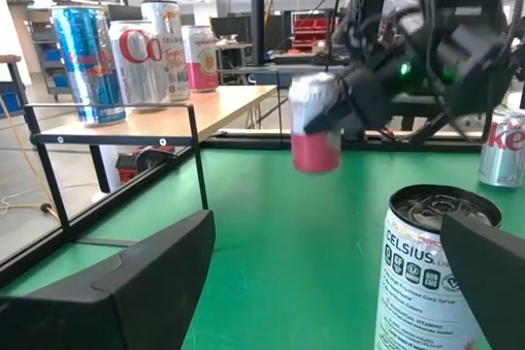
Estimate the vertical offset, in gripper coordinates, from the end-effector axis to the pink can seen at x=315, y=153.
The gripper's vertical error to the pink can seen at x=315, y=153, expressed in its own frame, is 2.6 inches down.
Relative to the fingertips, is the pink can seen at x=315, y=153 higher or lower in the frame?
The pink can seen at x=315, y=153 is higher in the frame.
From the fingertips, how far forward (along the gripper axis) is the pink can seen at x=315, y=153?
Projected onto the approach axis, the distance from the fingertips to the pink can seen at x=315, y=153 comes to 11.2 inches.
